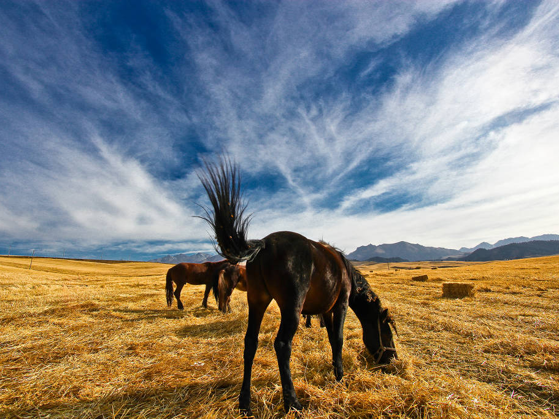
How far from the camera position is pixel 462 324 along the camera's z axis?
7374 mm

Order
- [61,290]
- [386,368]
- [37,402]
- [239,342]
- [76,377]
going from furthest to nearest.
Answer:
1. [61,290]
2. [239,342]
3. [386,368]
4. [76,377]
5. [37,402]

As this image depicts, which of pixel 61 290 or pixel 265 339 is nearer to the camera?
pixel 265 339

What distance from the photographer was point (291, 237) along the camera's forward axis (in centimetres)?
391

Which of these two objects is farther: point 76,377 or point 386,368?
point 386,368

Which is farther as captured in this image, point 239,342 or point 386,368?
point 239,342

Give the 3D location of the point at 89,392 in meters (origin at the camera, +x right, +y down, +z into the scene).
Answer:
(-2.69, 2.61, 3.30)

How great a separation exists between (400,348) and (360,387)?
2.92 meters

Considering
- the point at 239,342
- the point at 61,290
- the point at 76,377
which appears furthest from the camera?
the point at 61,290

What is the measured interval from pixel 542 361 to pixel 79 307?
14114mm

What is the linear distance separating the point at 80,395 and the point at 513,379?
6698 mm

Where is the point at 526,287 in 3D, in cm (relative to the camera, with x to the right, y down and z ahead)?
(1452, 470, 1503)

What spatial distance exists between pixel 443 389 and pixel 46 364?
6.53m

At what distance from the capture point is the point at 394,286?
2022cm

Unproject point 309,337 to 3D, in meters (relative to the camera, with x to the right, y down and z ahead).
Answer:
(0.76, 3.38, 6.37)

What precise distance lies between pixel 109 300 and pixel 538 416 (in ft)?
48.5

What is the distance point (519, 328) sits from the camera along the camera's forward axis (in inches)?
284

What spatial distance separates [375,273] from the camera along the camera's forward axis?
43047 millimetres

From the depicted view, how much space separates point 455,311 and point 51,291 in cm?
2322

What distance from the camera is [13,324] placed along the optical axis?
6.83 metres

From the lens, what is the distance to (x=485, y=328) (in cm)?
692

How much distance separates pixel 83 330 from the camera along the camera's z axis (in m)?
6.52

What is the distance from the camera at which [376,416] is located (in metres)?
2.80
